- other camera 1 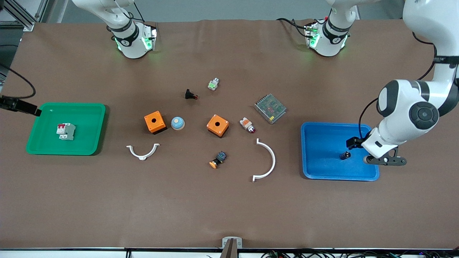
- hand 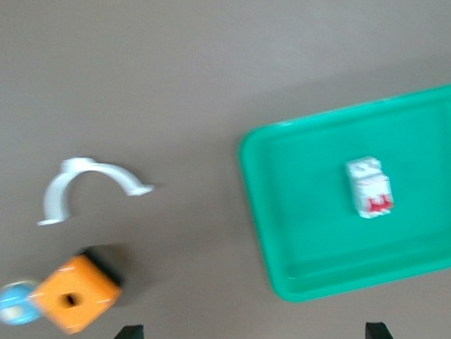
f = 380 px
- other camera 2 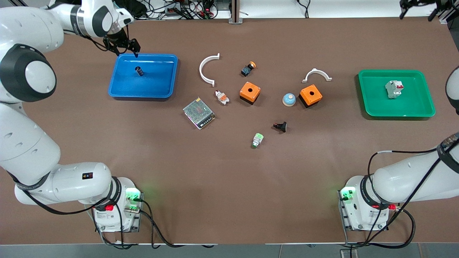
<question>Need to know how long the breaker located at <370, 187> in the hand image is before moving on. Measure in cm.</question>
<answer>Probably 7.8cm.</answer>
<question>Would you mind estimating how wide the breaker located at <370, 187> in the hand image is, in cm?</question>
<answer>5.3cm</answer>
